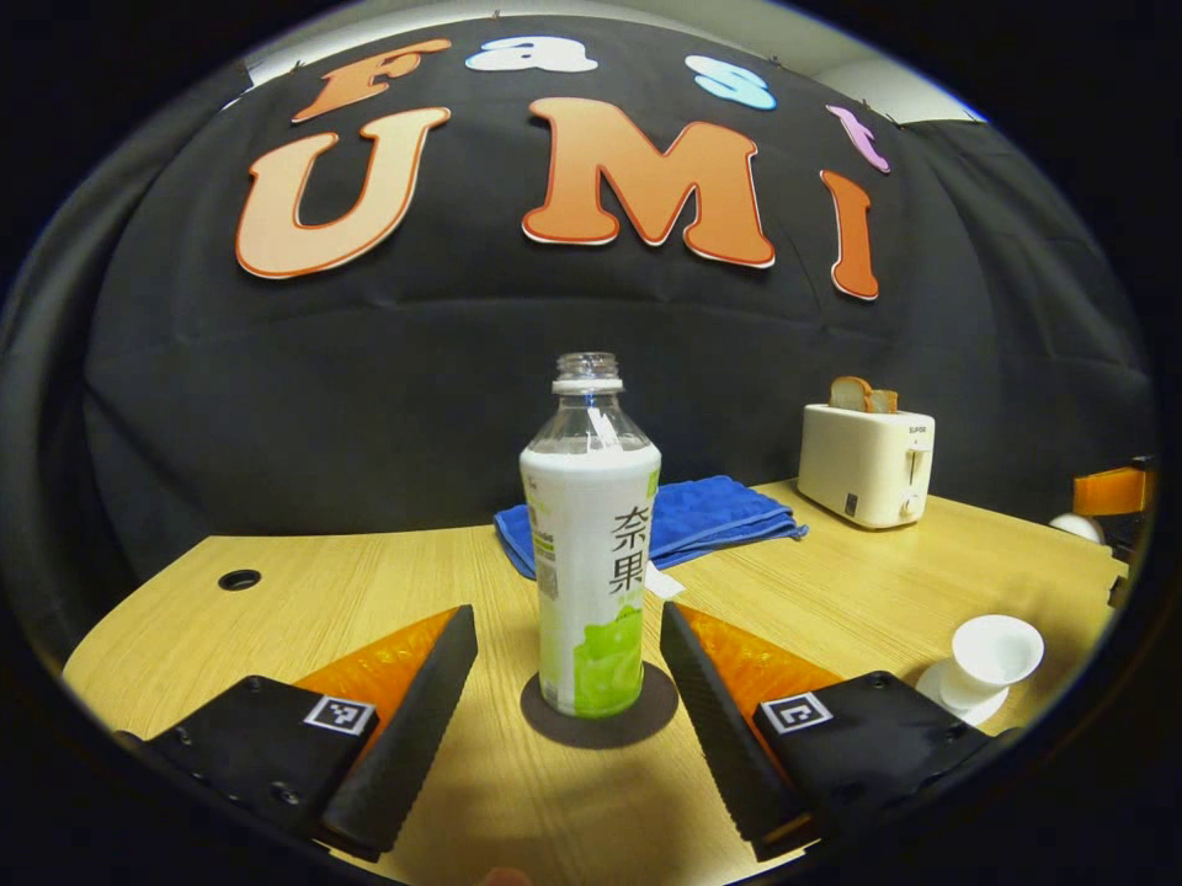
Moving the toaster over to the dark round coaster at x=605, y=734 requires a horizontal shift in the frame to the left.
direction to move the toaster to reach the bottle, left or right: left
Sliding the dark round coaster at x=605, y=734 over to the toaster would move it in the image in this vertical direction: up.
